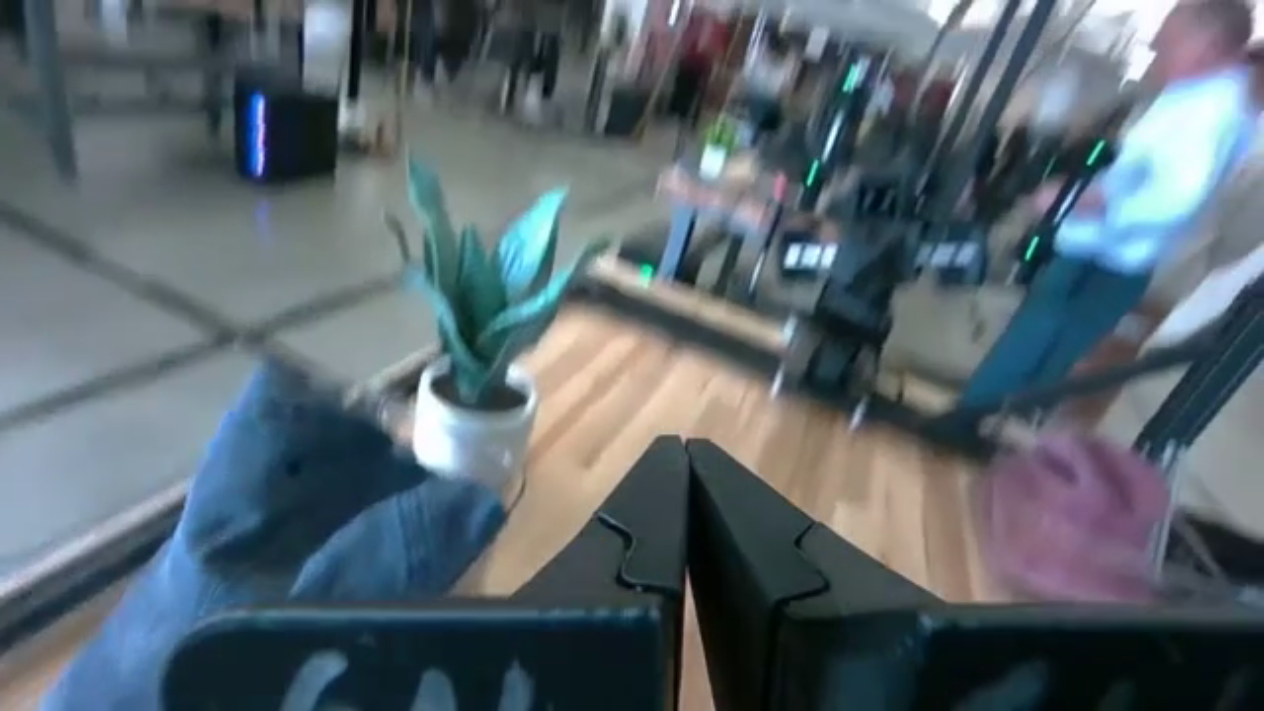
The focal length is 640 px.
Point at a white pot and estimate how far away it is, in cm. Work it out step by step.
Location: (467, 441)
Edges: (415, 410), (529, 434)
Size in pixels = √((529 − 415)² + (434 − 410)²) = 116 px
Actual size ≈ 9.0 cm
Depth = focal length × actual size / size in pixels = 640 × 9.0 / 116 = 49.7 cm
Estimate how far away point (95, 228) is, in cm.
223.5
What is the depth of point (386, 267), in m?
2.519
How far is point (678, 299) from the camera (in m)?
0.958
